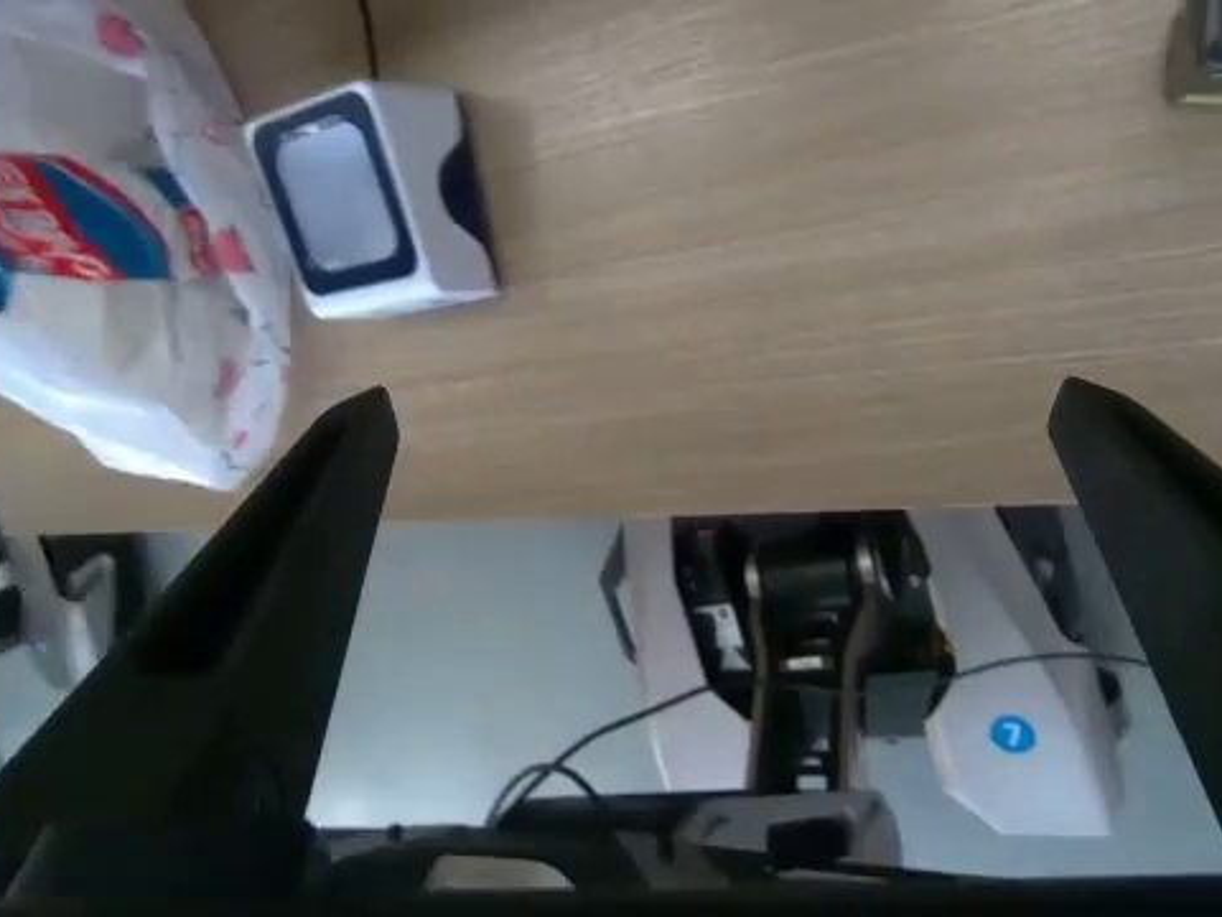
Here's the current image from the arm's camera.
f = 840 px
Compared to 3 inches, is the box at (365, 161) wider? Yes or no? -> yes
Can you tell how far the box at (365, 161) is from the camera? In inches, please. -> 16.1 inches
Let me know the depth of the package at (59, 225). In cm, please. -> 50.6 centimeters
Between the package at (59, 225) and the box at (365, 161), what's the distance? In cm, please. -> 24.1 centimeters
